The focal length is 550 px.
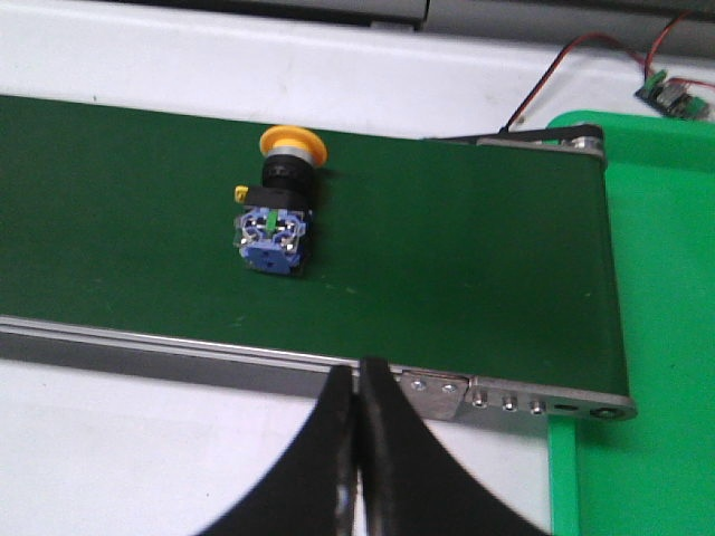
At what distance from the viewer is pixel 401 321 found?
10.70 inches

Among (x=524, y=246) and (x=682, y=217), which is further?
(x=682, y=217)

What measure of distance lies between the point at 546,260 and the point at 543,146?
7.3 cm

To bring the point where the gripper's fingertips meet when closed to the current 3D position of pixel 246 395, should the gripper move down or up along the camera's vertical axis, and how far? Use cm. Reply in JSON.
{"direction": "down", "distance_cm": 4.8}

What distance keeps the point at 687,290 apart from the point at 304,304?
0.241 metres

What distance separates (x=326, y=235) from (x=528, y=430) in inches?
6.14

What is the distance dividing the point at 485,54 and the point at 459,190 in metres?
0.184

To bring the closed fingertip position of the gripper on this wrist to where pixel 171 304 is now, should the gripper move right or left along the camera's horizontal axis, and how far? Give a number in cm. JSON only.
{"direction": "left", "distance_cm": 9.5}

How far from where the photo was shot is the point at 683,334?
1.082 feet

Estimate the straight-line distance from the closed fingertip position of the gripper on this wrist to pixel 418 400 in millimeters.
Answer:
176

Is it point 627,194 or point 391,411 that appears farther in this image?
point 627,194

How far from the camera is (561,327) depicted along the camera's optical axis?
27.0 cm

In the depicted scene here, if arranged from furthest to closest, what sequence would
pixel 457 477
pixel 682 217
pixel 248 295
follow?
1. pixel 682 217
2. pixel 248 295
3. pixel 457 477

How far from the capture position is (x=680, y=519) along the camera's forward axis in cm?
28.5

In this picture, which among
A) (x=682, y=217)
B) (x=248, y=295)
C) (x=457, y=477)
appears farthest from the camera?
(x=682, y=217)

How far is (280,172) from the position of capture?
0.923ft

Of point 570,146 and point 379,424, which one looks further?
point 570,146

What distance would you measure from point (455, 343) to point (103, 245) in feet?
0.615

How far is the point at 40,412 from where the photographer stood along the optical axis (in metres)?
0.310

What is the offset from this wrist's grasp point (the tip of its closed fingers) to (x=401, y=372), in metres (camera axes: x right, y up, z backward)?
(0.018, -0.024, -0.145)

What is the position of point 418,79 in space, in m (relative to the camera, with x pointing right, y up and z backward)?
(0.044, 0.136, -0.422)

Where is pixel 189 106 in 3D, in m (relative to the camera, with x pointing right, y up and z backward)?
(-0.129, 0.112, -0.411)

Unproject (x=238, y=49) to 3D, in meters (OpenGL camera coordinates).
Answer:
(-0.097, 0.163, -0.434)

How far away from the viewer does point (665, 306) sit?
33.9 centimetres

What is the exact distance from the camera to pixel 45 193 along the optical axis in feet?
0.981

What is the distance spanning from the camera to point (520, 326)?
10.65 inches

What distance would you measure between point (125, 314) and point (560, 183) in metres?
0.240
